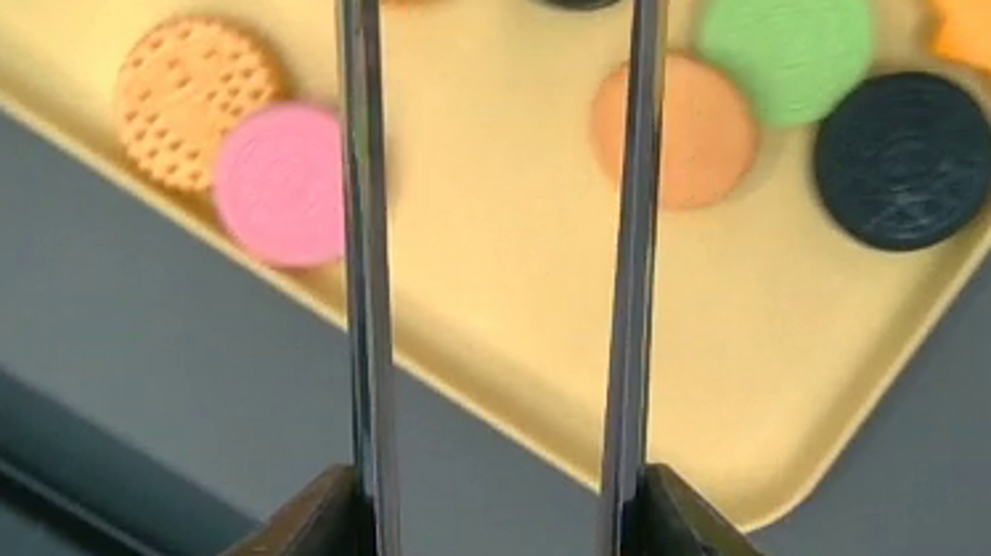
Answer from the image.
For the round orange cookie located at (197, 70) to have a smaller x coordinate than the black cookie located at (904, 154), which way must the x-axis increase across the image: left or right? right
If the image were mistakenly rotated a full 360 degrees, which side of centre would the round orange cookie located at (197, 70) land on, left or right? left
